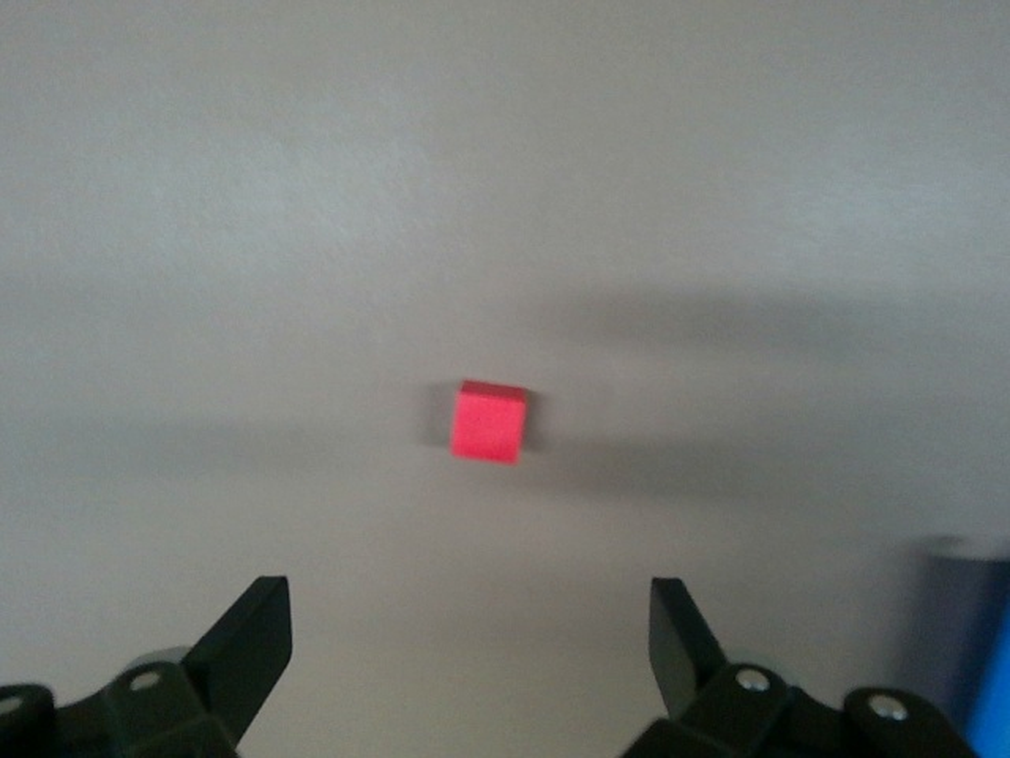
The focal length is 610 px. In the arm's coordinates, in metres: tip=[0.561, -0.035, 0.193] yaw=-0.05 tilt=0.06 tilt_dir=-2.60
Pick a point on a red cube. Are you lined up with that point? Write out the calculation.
Red cube: at (488, 422)
Spot straight below the gripper: (506, 461)
Offset right in the picture ≈ -0.006 m
Offset up in the picture ≈ 0.027 m
Picture right, in the arm's axes = (cos(yaw), sin(yaw)) = (cos(-0.05), sin(-0.05)) = (0.999, -0.050)
Picture up, in the arm's axes = (-sin(yaw), cos(yaw)) = (0.050, 0.999)
Move = offset right × picture right + offset up × picture up = -0.006 × (0.999, -0.050) + 0.027 × (0.050, 0.999) = (-0.005, 0.027) m
Target = tip + move = (0.561, -0.035) + (-0.005, 0.027) = (0.556, -0.008) m
Distance to move = √((-0.005)² + 0.027²) = 0.027 m
Lined up (within 0.02 m)? 0.027 ≥ 0.02, so no
